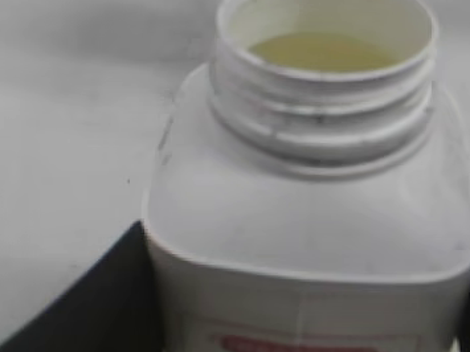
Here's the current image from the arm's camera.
fingertip distance (the bottle at <313, 221>) ... 29 millimetres
